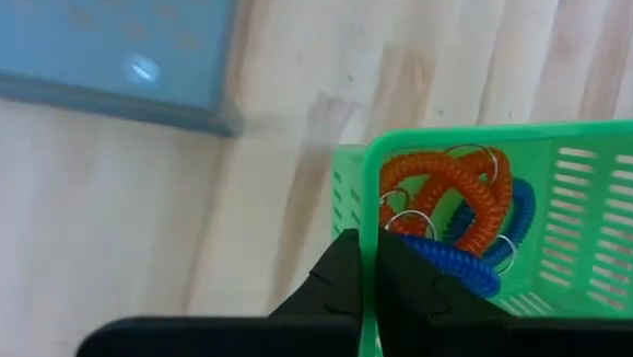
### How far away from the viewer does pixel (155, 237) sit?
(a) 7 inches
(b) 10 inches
(b)

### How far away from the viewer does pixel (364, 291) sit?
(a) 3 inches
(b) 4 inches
(b)

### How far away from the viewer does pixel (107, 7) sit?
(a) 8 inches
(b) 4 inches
(b)

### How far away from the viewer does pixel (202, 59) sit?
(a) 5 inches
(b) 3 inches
(a)

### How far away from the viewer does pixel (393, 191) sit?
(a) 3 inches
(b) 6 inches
(b)

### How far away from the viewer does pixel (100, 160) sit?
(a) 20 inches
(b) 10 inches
(b)

